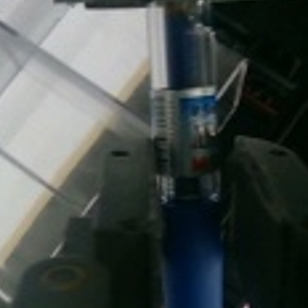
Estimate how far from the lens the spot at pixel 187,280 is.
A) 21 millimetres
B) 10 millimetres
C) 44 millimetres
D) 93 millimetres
D) 93 millimetres

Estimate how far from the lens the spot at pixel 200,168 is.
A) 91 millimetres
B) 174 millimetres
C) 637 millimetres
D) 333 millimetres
A) 91 millimetres

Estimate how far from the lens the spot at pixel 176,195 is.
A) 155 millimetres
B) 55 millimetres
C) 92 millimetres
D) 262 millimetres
C) 92 millimetres

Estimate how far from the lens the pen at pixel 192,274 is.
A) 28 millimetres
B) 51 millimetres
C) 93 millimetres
C) 93 millimetres

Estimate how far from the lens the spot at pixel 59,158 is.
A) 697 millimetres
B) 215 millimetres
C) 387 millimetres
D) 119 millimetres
B) 215 millimetres

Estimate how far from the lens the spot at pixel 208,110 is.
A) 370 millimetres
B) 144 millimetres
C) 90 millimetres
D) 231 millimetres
C) 90 millimetres

